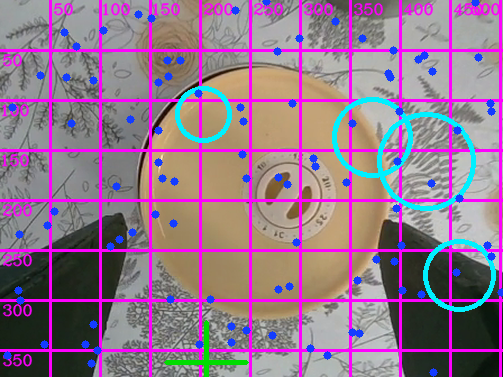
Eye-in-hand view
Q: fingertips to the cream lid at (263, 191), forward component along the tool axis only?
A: 55 mm
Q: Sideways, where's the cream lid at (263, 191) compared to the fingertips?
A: 5 mm right
